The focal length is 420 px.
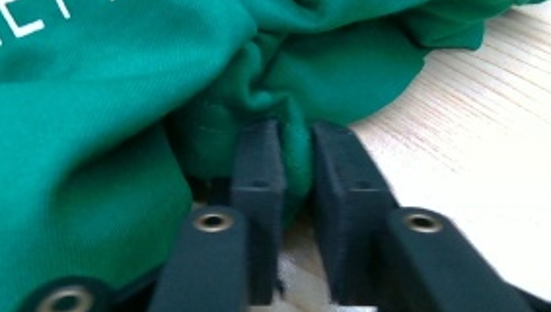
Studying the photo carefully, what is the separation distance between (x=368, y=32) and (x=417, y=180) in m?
0.042

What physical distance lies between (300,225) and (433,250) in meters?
0.036

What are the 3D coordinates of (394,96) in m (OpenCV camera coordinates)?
(0.032, -0.016, 0.115)

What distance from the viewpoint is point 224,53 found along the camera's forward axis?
0.268ft

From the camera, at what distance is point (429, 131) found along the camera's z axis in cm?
12.4

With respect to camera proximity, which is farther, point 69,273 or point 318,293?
point 318,293

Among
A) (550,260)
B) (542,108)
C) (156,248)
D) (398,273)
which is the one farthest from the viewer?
(542,108)

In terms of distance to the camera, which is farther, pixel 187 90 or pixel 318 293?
pixel 318 293

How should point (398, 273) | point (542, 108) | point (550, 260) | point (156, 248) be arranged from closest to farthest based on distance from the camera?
point (398, 273), point (156, 248), point (550, 260), point (542, 108)

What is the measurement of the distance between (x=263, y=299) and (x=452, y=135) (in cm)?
7.7

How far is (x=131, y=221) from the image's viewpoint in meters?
0.082

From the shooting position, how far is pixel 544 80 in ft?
0.441

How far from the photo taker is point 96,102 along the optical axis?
0.075 metres

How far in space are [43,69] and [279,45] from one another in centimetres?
5.6

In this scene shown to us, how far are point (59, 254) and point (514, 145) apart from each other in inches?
4.69

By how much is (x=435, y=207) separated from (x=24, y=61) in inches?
4.30

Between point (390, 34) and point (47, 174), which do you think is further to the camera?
point (390, 34)

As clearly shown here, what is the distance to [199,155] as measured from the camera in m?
0.096

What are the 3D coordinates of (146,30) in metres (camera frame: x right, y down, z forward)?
(-0.025, -0.025, 0.080)

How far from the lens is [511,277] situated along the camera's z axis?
10.6cm

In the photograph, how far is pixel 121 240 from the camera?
8.1 cm

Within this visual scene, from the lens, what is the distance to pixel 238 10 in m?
0.082

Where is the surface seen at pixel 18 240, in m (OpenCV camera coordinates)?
(-0.043, 0.014, 0.070)
